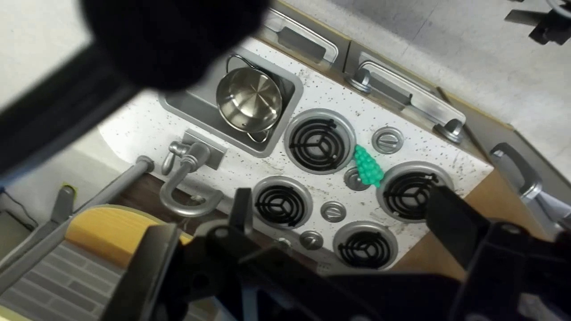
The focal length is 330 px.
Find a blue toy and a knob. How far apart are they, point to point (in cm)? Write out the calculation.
Blue toy: pixel (369, 166), depth ≈ 58.5 cm
Knob: pixel (353, 179), depth ≈ 63.1 cm
Difference in the image plane ≈ 3.2 cm
Depth difference = 63.1 - 58.5 = 4.6 cm
Distance = sqrt(difference in the image plane^2 + depth difference^2) = sqrt(3.2^2 + 4.6^2) = 5.6 cm
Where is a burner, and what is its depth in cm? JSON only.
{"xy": [320, 142], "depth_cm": 61.1}
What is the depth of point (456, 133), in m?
0.586
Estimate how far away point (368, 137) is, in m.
0.592
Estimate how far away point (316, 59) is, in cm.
62.2
